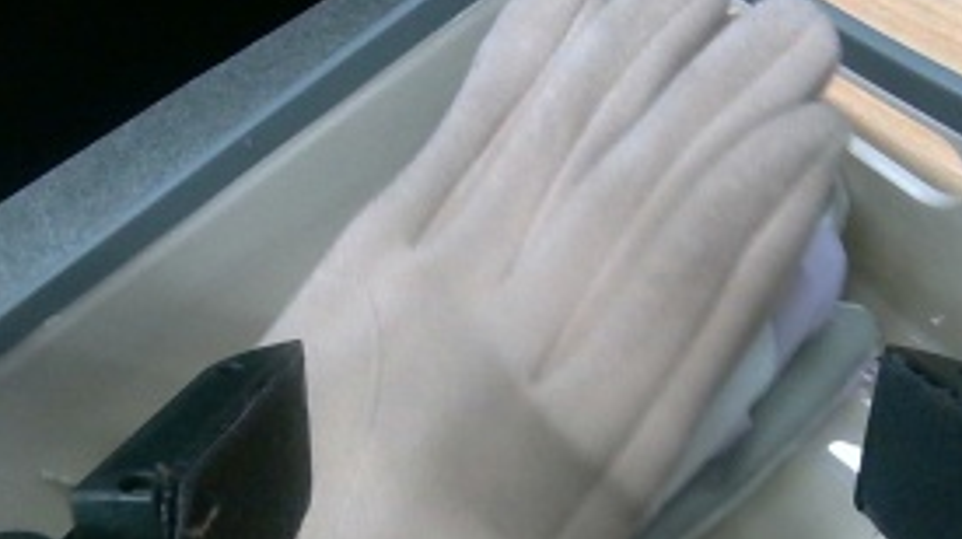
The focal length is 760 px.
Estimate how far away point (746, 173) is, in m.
0.141
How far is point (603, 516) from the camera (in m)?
0.142
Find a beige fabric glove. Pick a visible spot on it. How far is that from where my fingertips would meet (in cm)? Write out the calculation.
Where the fingertips would meet: pixel (569, 400), depth ≈ 11.2 cm
Beige fabric glove: pixel (529, 313), depth ≈ 13.9 cm
Forward = object depth - fingertip depth = 13.9 - 11.2 = 2.7 cm
Right of the fingertips ≈ -0.5 cm
Down from the fingertips ≈ -1.4 cm
Distance = √(forward² + right² + down²) = √(2.7² + (-0.5)² + (-1.4)²) = 3.1 cm
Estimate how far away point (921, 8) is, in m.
0.277
